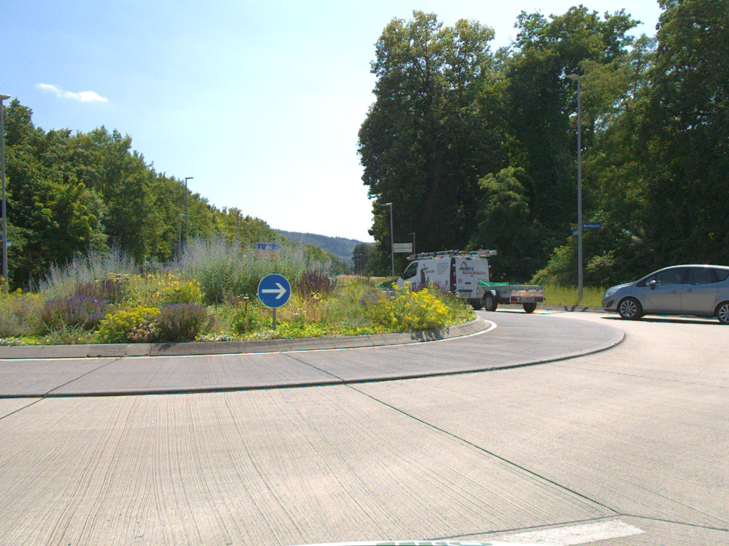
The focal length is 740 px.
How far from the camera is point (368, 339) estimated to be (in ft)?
42.0

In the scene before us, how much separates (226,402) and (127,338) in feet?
15.6

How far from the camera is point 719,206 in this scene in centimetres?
3479

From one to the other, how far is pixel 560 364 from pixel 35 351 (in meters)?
8.00

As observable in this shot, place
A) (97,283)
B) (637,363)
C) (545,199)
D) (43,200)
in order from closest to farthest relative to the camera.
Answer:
(637,363) < (97,283) < (545,199) < (43,200)

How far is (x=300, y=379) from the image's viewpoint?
30.3 feet

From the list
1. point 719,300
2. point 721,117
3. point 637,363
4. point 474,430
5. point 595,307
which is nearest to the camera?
point 474,430

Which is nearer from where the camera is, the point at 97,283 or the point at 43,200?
the point at 97,283

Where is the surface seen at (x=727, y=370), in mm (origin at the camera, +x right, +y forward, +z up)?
(5160, 10268, -1326)

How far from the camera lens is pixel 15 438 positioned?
6.65 meters

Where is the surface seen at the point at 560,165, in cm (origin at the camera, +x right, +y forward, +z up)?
(1493, 5540, 783)

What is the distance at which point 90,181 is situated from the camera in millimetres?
67578

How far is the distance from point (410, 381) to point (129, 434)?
3.71m

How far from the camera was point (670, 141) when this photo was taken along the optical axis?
36.0m

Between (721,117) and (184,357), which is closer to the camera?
(184,357)

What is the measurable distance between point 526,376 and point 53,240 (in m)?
54.5

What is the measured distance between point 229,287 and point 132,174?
6251cm

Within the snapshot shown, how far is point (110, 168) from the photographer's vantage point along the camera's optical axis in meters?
75.6

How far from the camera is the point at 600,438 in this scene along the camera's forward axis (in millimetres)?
6261

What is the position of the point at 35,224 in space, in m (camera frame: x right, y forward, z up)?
(-25.63, 58.42, 3.60)

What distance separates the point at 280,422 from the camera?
7070 mm

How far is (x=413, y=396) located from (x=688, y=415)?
2892 mm
